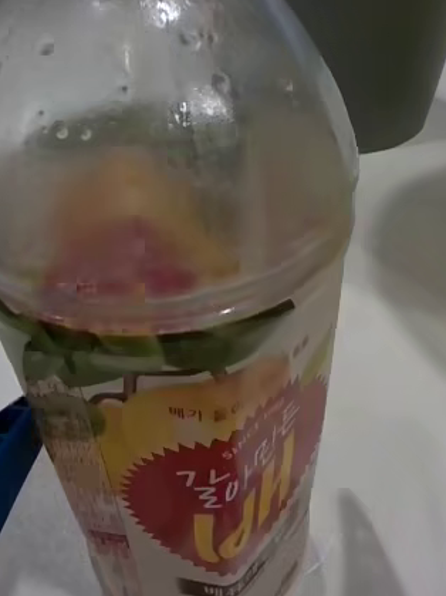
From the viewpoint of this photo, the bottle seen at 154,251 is 7.1 cm away.
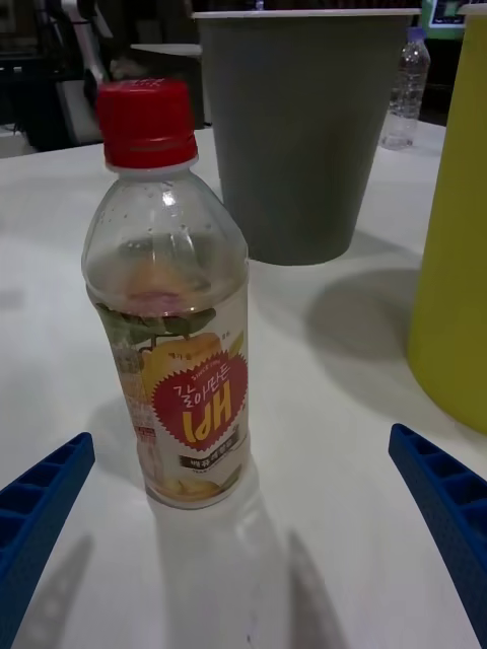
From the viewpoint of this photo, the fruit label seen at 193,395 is 17.2 cm away.
